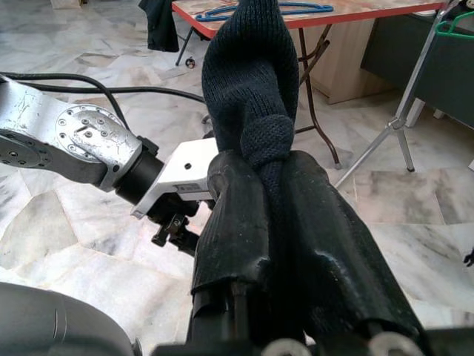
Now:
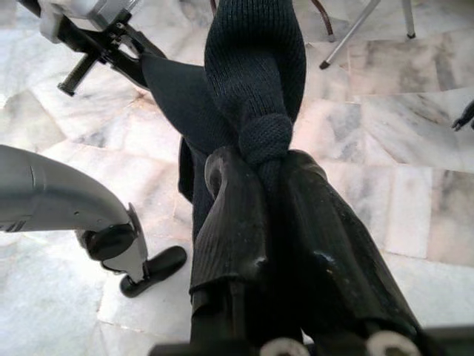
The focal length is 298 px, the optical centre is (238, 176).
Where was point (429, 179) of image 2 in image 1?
[449, 321]
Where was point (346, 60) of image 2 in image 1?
[352, 187]
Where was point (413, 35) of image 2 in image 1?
[412, 169]
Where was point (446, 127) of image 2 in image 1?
[458, 263]
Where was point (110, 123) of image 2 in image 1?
[124, 230]
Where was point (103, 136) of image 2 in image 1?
[114, 243]
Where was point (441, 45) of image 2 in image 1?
[439, 180]
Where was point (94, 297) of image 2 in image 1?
out of view
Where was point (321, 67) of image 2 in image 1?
hidden
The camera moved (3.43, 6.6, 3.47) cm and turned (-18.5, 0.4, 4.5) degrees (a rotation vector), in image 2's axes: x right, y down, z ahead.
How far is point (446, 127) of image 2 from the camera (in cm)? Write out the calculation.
Match in image 1: (458, 263)
Lens distortion: small
Corrected for the turn = (458, 263) rotated by (18.5, -0.4, -4.5) degrees = (450, 148)
Disparity in y = 148 - 127 = 21 px
Pixels from centre = 148 - 176 = -28 px
Depth = (focal length · move down - pixels from centre · move ahead) / disparity = (298 · 6.6 - (-28) · 3.47) / 21 = (1966.8 - (-97.16)) / 21 = 2063.96 / 21 = 98.3 cm
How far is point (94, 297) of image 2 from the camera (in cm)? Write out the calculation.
Match in image 1: out of view, so can't triangulate
Estimated depth ≈ 77.4 cm
